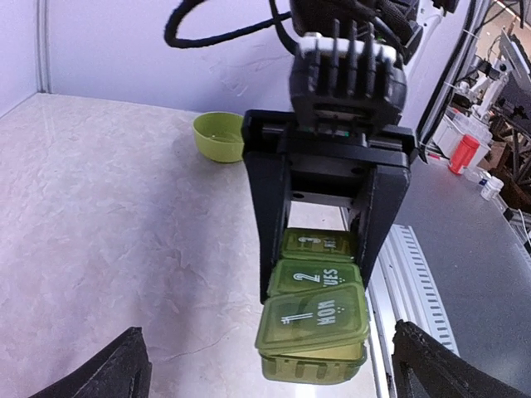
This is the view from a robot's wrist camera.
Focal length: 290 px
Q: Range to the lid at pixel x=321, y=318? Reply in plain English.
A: Looks like 0.102 metres.
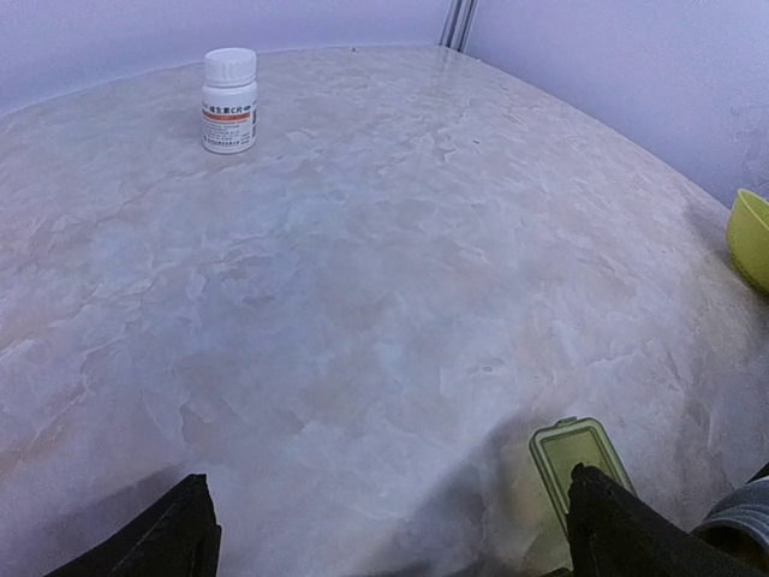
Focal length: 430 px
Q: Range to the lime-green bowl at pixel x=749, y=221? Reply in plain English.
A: Looks like 0.241 metres.
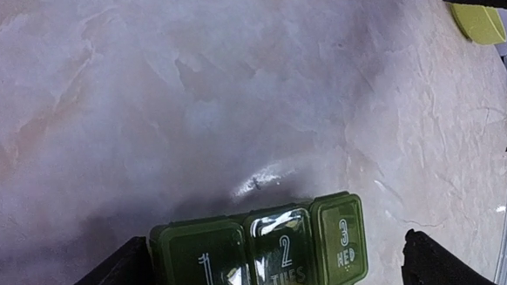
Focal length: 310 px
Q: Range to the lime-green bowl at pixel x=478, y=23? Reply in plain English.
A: Looks like 0.334 metres.
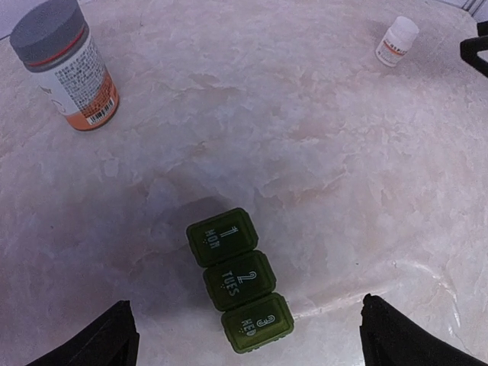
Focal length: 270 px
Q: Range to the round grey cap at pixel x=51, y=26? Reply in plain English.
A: Looks like 0.111 metres.
